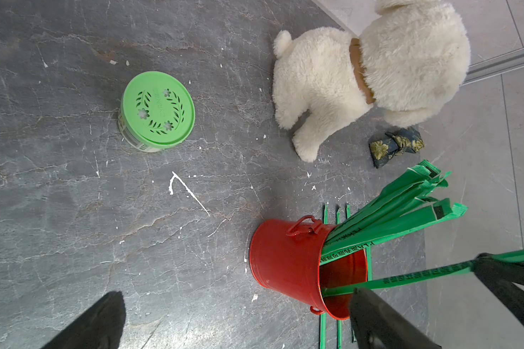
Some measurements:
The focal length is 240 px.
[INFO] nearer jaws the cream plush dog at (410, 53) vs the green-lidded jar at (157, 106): green-lidded jar
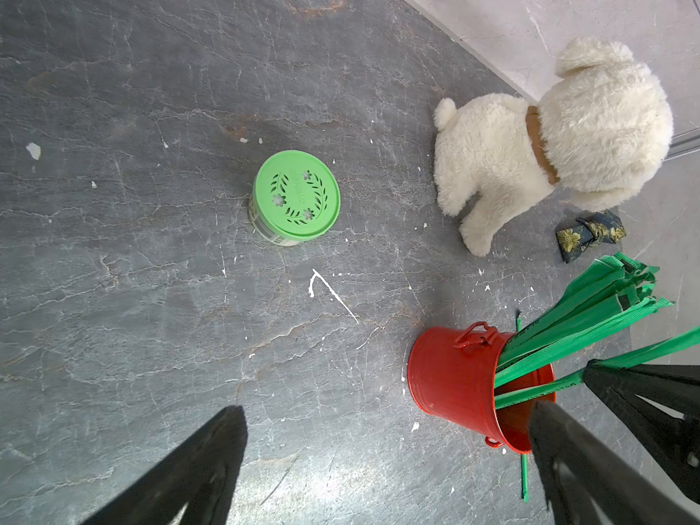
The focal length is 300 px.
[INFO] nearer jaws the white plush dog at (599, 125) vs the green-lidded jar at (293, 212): green-lidded jar
